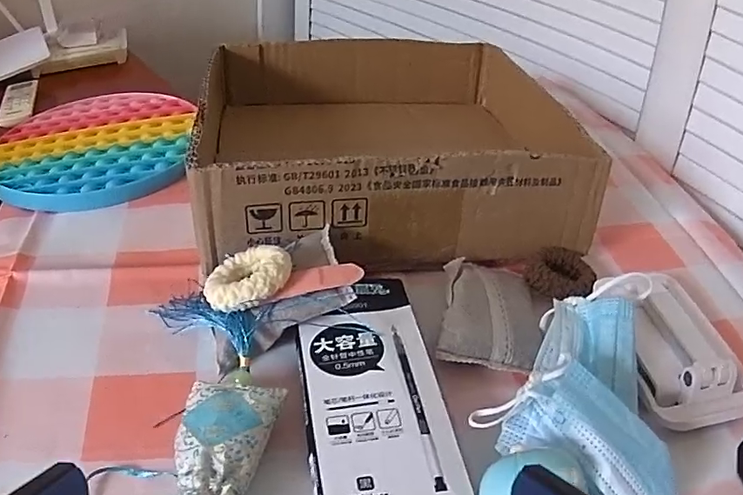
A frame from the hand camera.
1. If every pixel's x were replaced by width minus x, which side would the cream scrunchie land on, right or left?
right
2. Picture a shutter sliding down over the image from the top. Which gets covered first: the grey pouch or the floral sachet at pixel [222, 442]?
the grey pouch
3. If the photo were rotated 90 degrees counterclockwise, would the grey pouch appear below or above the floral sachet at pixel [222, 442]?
above
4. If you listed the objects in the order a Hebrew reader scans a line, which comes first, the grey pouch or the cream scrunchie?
the grey pouch
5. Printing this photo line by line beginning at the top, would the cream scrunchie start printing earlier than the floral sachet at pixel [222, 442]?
yes
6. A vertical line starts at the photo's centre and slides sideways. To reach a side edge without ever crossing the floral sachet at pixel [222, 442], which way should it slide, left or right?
right
